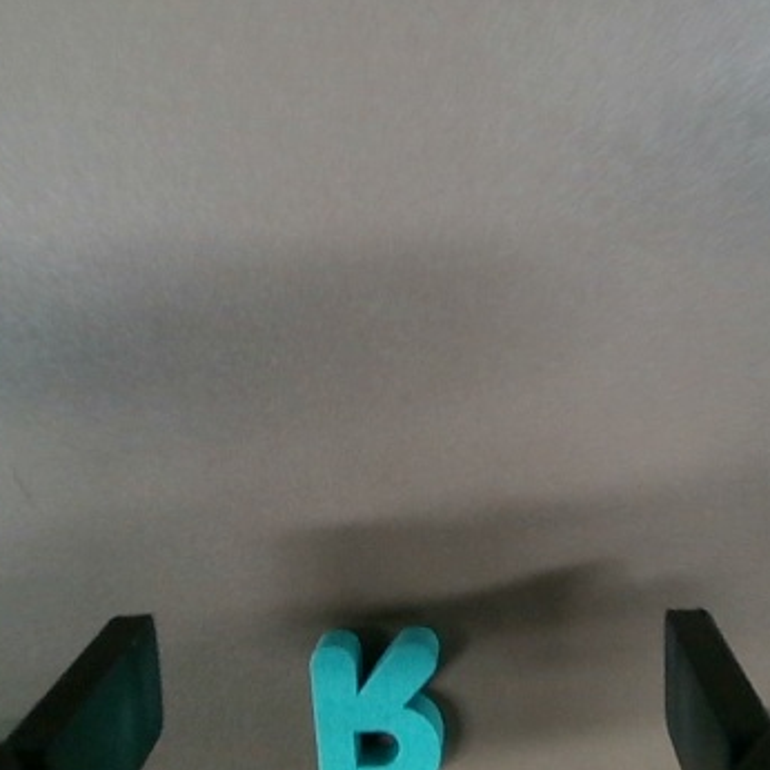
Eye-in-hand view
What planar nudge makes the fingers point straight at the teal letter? left: 7 millimeters; down: 24 millimeters
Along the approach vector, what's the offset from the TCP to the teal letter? 6 millimeters
